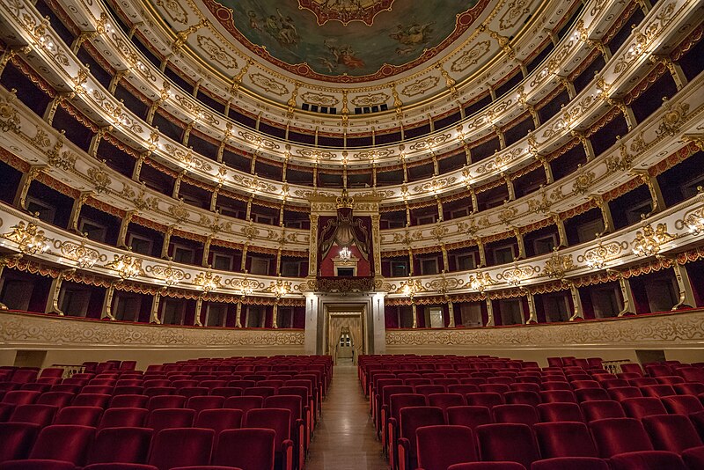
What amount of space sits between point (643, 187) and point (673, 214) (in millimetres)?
2700

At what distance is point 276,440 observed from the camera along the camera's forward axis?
3.22 metres

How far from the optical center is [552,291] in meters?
13.0

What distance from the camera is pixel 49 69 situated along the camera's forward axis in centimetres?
944

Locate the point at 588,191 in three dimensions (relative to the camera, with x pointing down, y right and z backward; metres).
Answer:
(-1.60, 8.68, -11.50)

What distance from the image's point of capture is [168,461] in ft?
7.91

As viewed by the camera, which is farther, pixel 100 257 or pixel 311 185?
pixel 311 185

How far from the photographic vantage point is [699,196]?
296 inches

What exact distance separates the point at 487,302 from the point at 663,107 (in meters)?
9.50

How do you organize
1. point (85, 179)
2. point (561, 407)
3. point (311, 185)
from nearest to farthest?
point (561, 407)
point (85, 179)
point (311, 185)

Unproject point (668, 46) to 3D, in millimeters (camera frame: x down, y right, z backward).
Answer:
(-5171, 8666, -8578)

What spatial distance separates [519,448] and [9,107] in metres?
12.7

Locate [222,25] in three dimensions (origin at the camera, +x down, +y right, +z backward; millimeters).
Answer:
(-10912, -6749, -16281)

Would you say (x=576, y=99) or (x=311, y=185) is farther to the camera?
(x=311, y=185)

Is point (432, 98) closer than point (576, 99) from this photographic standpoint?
No

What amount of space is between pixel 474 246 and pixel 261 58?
1628 cm

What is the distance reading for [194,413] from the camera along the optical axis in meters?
3.12

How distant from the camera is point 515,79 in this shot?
1686cm

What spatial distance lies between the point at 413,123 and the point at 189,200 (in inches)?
556

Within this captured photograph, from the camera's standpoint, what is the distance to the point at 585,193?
38.0ft

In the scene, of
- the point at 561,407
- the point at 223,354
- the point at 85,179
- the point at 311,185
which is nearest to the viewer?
the point at 561,407

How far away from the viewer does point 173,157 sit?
14.5m

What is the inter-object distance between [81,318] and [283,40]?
653 inches
